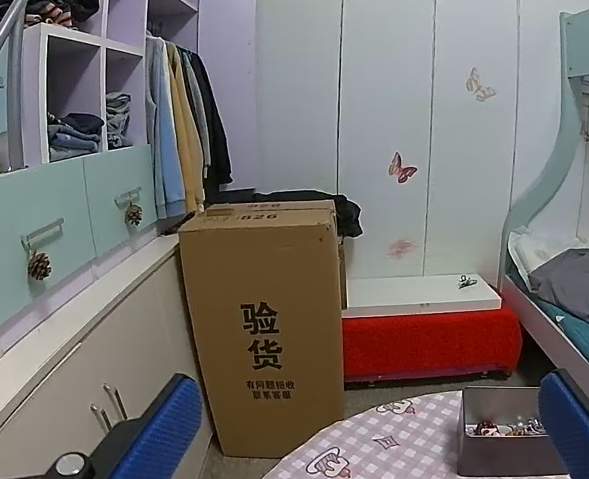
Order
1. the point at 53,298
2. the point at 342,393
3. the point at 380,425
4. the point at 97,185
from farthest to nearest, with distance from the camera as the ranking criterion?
1. the point at 342,393
2. the point at 97,185
3. the point at 53,298
4. the point at 380,425

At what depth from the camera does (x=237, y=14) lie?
5.086 ft

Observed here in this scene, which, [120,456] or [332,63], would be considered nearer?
[120,456]

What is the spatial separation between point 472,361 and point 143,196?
1394mm

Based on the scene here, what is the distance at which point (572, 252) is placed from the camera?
152.3cm

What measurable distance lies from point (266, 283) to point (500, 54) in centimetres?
140.4

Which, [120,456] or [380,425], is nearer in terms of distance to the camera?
[120,456]

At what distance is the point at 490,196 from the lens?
172.7cm

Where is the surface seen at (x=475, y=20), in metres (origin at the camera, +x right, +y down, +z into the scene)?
(0.747, -0.980, 1.524)

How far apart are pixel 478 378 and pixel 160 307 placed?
53.53 inches

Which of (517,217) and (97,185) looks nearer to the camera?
(97,185)

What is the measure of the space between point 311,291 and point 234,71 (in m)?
1.00

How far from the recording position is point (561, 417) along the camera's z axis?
8.3 cm

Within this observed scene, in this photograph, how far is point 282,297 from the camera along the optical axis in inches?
45.79

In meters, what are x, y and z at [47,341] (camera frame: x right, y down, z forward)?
(-0.461, 0.175, 0.650)

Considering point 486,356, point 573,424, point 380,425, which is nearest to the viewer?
point 573,424

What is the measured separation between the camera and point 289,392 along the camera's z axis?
1.25 m

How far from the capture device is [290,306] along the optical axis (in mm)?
1170

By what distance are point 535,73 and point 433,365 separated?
1384mm

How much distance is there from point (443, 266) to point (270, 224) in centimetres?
104.7

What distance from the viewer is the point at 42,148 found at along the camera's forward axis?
73.1 centimetres

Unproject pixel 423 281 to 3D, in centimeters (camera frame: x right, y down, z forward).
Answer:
(57.1, 18.6, 178.4)

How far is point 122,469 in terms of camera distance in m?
0.08
